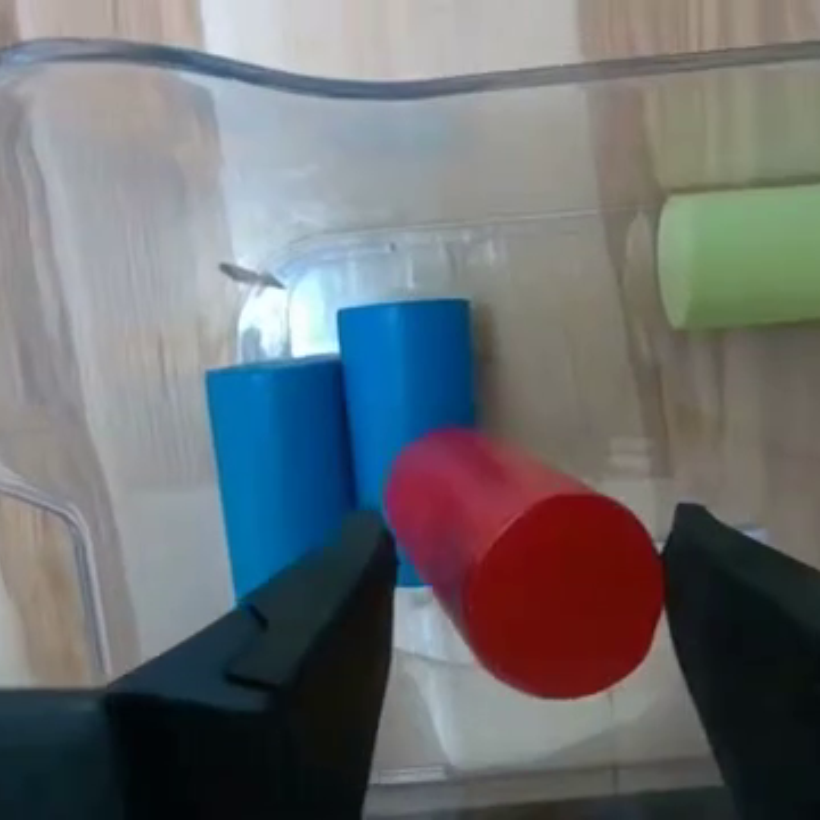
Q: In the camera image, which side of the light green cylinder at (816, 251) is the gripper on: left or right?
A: left
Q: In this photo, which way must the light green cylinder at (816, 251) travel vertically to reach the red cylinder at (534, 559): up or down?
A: down
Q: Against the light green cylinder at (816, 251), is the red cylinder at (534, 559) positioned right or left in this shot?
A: left
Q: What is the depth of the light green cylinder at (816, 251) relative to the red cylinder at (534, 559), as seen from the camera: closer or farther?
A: farther
